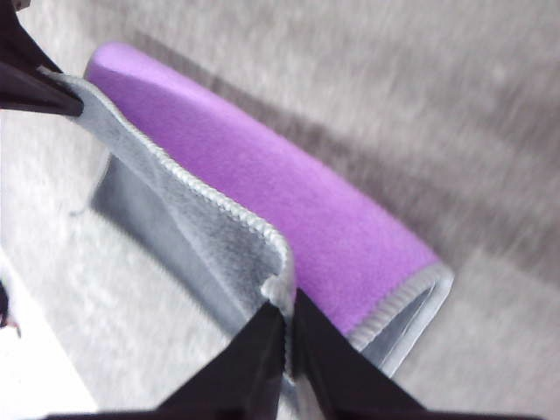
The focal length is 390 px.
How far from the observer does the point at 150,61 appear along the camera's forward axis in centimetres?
25.5

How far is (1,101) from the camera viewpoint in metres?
0.208

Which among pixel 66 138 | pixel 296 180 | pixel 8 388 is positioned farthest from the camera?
pixel 8 388

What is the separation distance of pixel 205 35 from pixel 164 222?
0.393 feet

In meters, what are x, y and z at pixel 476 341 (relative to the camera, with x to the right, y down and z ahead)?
(0.071, 0.050, 0.149)

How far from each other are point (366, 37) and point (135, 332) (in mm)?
271

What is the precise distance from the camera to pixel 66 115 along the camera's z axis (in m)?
0.242

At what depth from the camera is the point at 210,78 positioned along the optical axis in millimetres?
225

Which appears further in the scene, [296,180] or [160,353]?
[160,353]

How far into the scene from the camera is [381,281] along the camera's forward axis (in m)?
0.146

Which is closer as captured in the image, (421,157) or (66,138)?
(421,157)

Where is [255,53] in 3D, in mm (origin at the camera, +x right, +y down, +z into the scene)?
(-17, -79, 202)

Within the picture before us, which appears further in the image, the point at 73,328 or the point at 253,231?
the point at 73,328

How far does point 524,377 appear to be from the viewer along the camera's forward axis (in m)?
0.139

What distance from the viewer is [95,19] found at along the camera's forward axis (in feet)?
0.974

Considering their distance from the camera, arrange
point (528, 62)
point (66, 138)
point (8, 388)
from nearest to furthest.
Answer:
point (528, 62) < point (66, 138) < point (8, 388)

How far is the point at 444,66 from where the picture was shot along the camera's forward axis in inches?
5.71

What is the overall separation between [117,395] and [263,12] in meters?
0.327

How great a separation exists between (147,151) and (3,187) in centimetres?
37.3

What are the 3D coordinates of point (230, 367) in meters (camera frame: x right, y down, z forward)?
(-0.011, 0.032, 0.079)

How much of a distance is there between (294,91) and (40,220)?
34.4 cm

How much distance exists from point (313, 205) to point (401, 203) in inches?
1.45

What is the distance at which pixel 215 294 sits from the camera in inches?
9.54
